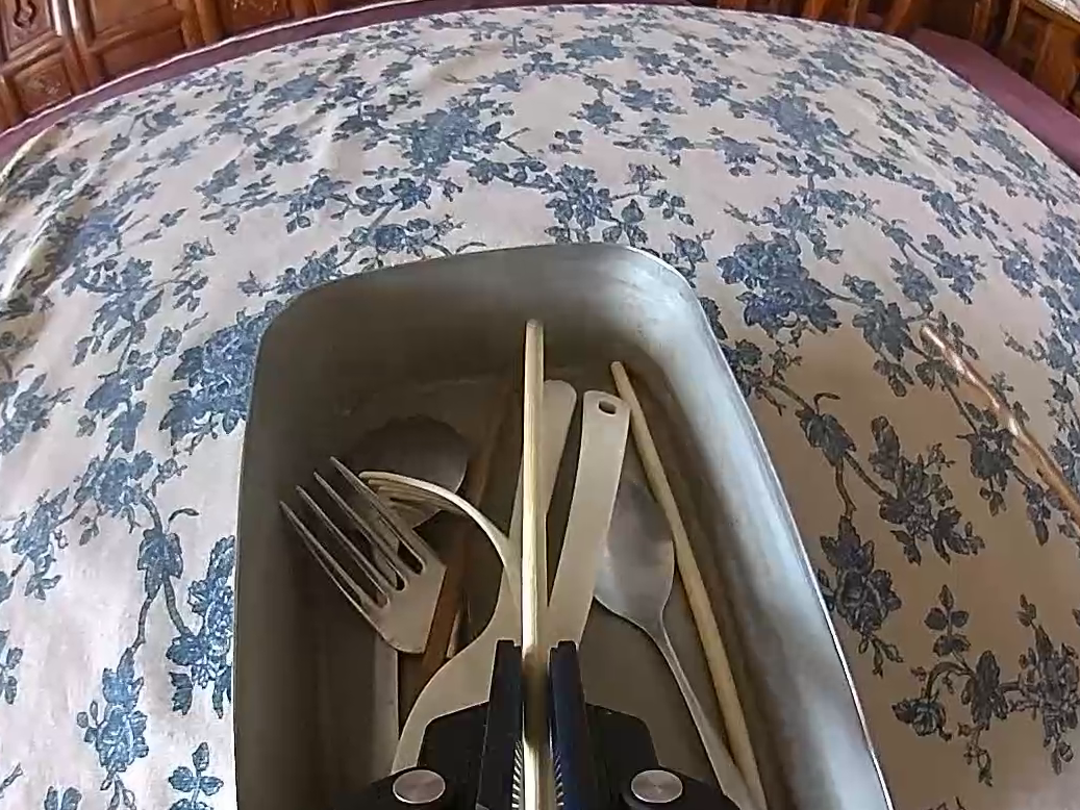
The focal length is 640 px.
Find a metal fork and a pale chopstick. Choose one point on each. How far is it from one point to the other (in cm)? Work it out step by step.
Metal fork: at (390, 572), depth ≈ 17.2 cm
Pale chopstick: at (707, 628), depth ≈ 17.1 cm
Offset across the image ≈ 8.9 cm
Depth offset = 17.2 − 17.1 = 0.1 cm
Total distance = √(offset across the image² + depth offset²) = √(8.9² + 0.1²) = 8.9 cm
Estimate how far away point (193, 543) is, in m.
0.193
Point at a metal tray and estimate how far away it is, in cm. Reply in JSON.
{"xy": [360, 350], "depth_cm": 19.4}
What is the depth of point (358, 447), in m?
0.206
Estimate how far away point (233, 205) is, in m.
0.300
